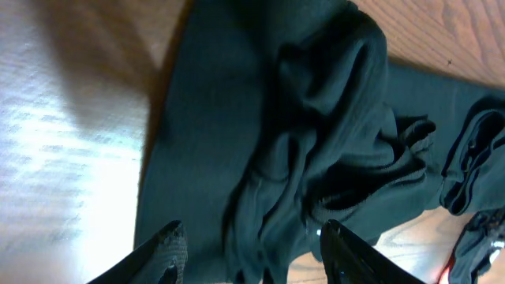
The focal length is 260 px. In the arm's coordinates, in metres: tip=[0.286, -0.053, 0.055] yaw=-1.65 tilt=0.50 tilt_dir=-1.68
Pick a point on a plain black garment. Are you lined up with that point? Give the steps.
Plain black garment: pixel (218, 127)
Going straight down, the gripper lands at: (202, 161)
Offset right in the image ≈ 0.011 m
Offset up in the image ≈ 0.017 m
Image right, in the arm's axes = (cos(yaw), sin(yaw)) = (cos(-1.65), sin(-1.65)) = (-0.079, -0.997)
Image up, in the arm's axes = (-sin(yaw), cos(yaw)) = (0.997, -0.079)
Move = offset right · image right + offset up · image up = 0.011 · (-0.079, -0.997) + 0.017 · (0.997, -0.079) = (0.016, -0.012) m
Goal = tip + move = (0.286, -0.053) + (0.016, -0.012) = (0.302, -0.065) m
Length of the move = √(0.016² + (-0.012)²) = 0.02000 m
Lined up (within 0.02 m)? 0.02000 ≥ 0.02, so no
